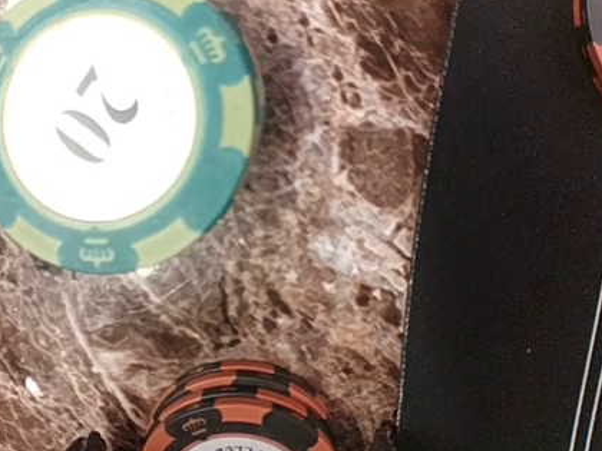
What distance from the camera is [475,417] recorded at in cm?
9.7

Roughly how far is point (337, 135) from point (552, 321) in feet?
0.196

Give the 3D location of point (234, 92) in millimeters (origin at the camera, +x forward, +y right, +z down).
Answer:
(55, -8, -15)

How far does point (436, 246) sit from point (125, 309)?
0.061 meters

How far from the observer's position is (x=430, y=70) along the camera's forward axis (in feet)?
0.280

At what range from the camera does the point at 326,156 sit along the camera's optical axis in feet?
0.286

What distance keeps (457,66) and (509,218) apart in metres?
0.030

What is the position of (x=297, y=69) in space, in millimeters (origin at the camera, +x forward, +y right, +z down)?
(84, 0, -28)

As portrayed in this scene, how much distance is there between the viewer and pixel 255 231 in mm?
89

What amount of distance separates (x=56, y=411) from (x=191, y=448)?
0.118ft

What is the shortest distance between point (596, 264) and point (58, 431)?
124 mm

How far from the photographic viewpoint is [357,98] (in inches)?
3.37

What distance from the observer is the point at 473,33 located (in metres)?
0.082

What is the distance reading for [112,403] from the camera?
0.311ft

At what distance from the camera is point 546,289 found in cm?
9.3

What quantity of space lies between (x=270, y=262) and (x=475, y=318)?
42mm

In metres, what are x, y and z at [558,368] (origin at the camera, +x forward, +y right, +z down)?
(0.096, 0.058, 0.031)

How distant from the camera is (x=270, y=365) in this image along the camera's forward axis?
9.4cm

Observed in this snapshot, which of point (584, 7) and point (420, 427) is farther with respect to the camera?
point (420, 427)
